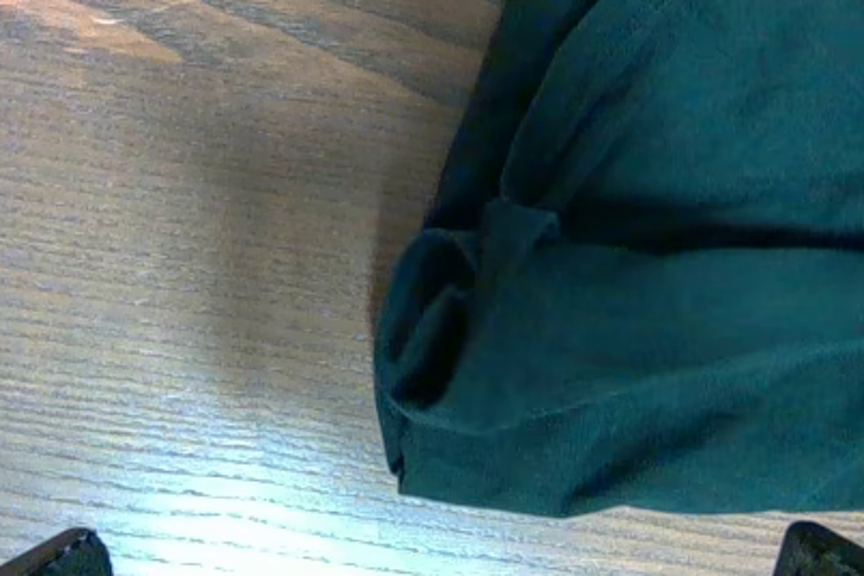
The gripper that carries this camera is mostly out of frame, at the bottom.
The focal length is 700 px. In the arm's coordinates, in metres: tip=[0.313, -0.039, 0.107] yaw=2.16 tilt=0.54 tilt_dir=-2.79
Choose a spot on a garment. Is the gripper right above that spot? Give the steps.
Garment: at (751, 293)
Where the gripper would land: (370, 451)
Offset right in the picture ≈ 0.120 m
Offset up in the picture ≈ 0.050 m
Picture right, in the arm's axes = (cos(yaw), sin(yaw)) = (cos(2.16), sin(2.16)) = (-0.556, 0.831)
Picture up, in the arm's axes = (-sin(yaw), cos(yaw)) = (-0.831, -0.556)
Move = offset right × picture right + offset up × picture up = 0.120 × (-0.556, 0.831) + 0.050 × (-0.831, -0.556) = (-0.108, 0.072) m
Target = tip + move = (0.313, -0.039) + (-0.108, 0.072) = (0.205, 0.033) m
Distance to move = √((-0.108)² + 0.072²) = 0.130 m
Lined up (within 0.02 m)? 0.130 ≥ 0.02, so no
